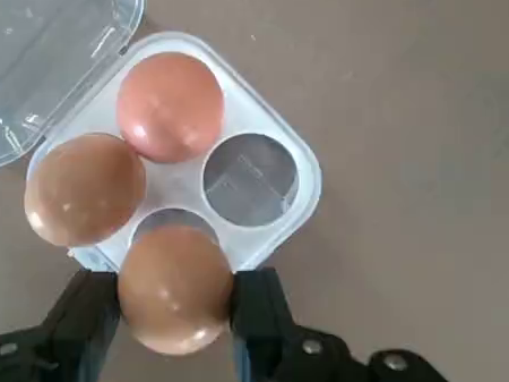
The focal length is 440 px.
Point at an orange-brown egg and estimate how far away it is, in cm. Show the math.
Position in the image: (174, 277)
Edges: (175, 225), (175, 354)
Size in the image = 354 - 225 = 129 px
Actual size ≈ 3.6 cm
Distance from the camera = focal length · actual size / size in the image = 440 · 3.6 / 129 = 12.3 cm
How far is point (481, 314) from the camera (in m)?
0.222
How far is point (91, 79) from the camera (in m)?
0.181
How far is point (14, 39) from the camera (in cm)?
17.4
